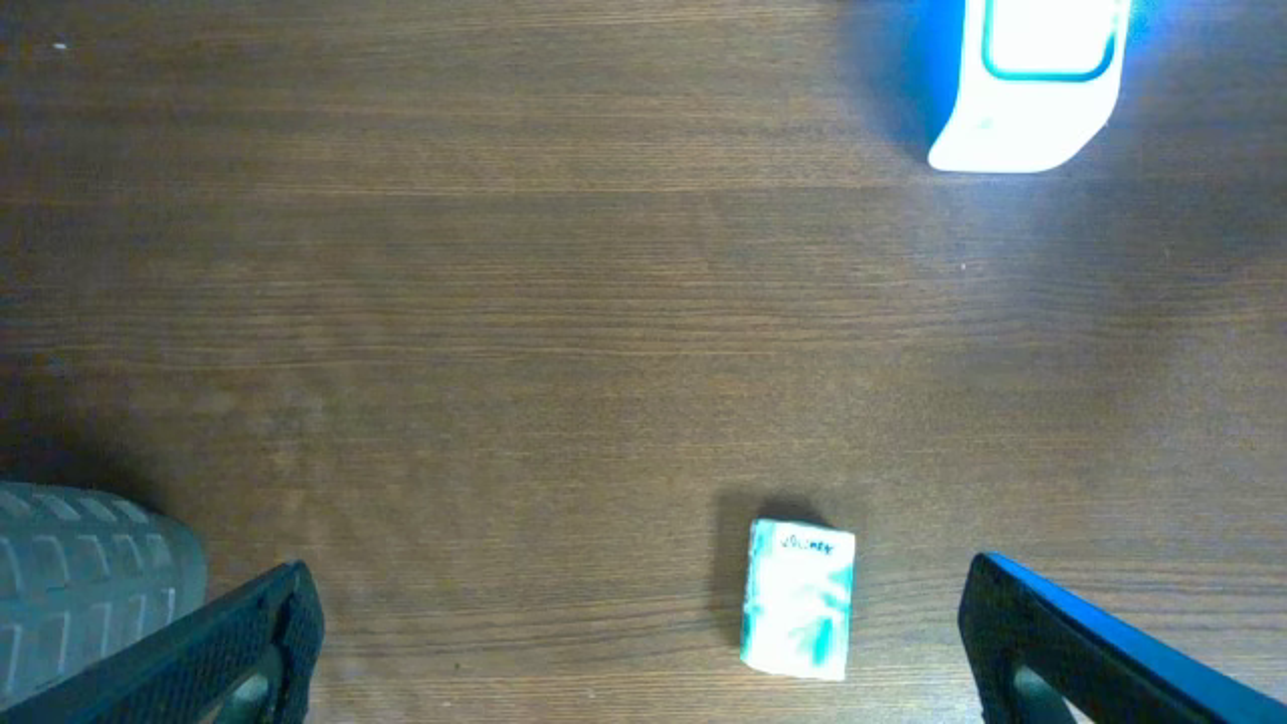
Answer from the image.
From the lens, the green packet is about 34.5 cm away.
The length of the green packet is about 7.7 cm.
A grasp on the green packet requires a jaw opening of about 5.3 cm.
